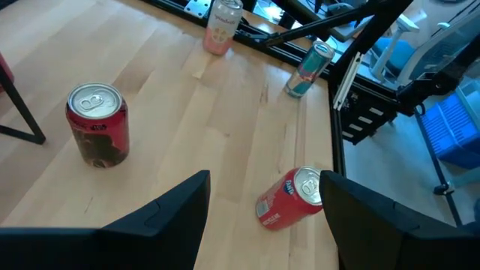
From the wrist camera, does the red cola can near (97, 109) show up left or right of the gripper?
I'd say left.
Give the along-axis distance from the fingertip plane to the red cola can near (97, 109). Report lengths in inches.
Roughly 6.7 in.
